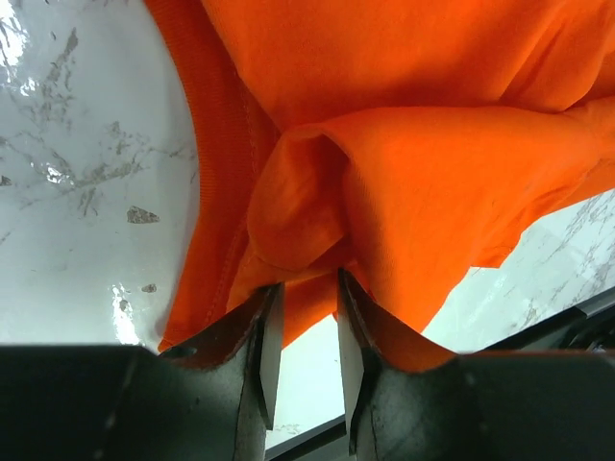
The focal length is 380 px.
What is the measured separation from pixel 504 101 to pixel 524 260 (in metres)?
0.17

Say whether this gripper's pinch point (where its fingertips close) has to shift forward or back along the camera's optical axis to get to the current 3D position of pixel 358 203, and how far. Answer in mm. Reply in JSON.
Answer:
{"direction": "back", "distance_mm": 32}

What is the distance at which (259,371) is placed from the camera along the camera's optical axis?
0.08 meters

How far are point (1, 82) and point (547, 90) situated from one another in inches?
7.63

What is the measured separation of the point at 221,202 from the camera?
137 millimetres

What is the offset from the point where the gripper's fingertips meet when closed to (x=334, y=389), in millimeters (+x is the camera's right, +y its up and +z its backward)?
(17, -94, -119)

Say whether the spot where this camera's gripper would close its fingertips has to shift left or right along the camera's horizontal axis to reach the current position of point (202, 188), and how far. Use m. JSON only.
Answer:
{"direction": "left", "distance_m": 0.037}

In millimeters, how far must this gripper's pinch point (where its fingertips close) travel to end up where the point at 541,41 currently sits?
138

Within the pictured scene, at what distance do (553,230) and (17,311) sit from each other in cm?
32.2

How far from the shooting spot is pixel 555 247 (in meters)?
0.30

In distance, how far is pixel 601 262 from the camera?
36.7 centimetres

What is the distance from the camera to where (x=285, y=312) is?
0.15 meters

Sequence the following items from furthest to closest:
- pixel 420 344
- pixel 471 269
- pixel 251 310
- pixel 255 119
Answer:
pixel 471 269 > pixel 255 119 > pixel 251 310 > pixel 420 344

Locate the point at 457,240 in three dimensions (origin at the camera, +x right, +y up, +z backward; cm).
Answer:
(5.9, -0.3, -15.3)

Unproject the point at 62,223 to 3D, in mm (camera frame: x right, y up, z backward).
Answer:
(-80, 3, -120)

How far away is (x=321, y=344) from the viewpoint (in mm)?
226

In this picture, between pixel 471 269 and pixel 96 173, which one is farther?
pixel 471 269

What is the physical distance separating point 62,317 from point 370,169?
0.12 meters

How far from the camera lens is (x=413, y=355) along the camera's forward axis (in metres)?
0.07

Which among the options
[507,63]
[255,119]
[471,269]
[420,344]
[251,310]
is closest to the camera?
[420,344]

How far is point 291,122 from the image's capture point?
0.12 meters

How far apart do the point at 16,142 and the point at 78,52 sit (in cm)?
3.0

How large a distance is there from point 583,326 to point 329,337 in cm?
38.8

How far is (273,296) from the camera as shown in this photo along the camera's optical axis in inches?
4.53

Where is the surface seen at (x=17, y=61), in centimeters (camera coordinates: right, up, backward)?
(-7.4, 4.2, -9.3)

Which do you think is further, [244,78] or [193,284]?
[193,284]
